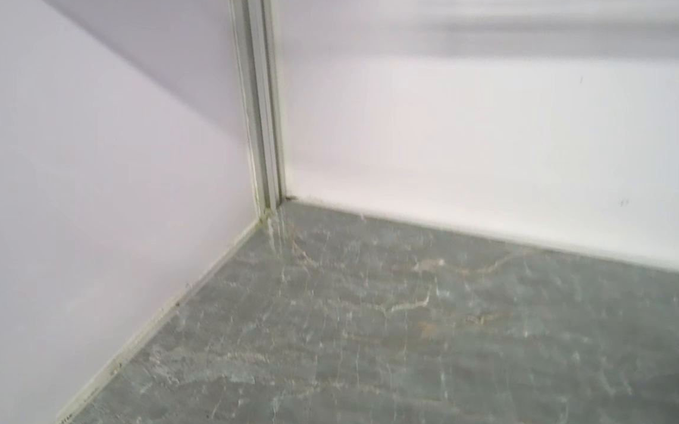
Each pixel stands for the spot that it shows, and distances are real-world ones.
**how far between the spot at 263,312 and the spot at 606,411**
The real-world distance between the spot at 263,312 and the spot at 606,411 is approximately 264 millimetres.

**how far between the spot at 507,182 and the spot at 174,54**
The real-world distance between the spot at 507,182 and the spot at 174,54 is approximately 369 millimetres.

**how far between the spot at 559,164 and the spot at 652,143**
The real-world distance between the spot at 559,164 and the spot at 652,143 is approximately 73 millimetres.

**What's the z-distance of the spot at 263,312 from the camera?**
From where the picture was taken, the spot at 263,312 is about 363 millimetres away.

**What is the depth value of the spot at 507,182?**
The distance between the lens and the spot at 507,182 is 472 millimetres.

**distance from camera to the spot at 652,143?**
Seen from the camera, the spot at 652,143 lies at a depth of 415 millimetres.

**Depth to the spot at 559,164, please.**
The distance from the camera to the spot at 559,164 is 448 millimetres.

